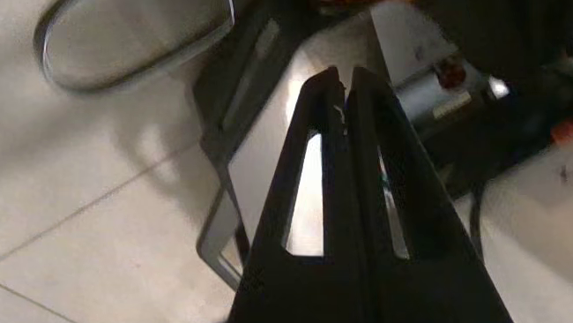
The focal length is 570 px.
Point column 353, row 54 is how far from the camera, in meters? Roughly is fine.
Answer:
0.47 m
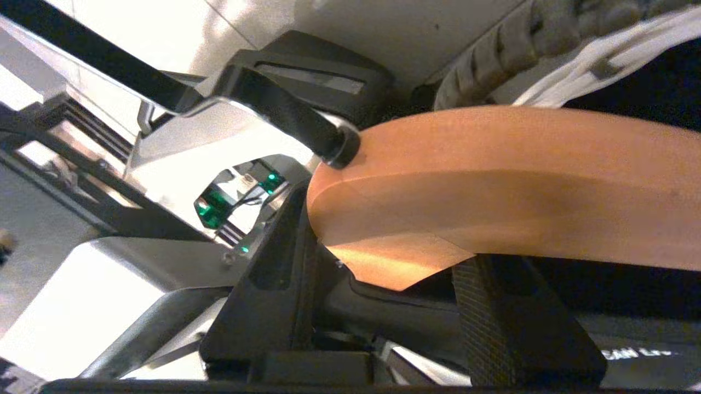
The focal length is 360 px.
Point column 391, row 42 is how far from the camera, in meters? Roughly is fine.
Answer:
0.55 m
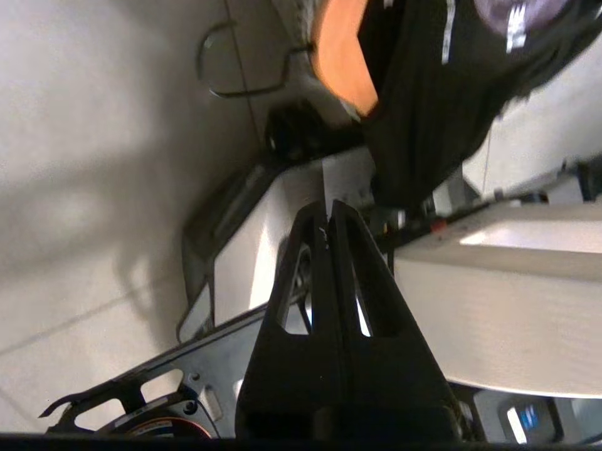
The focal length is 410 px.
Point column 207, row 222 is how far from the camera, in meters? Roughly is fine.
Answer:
0.75 m
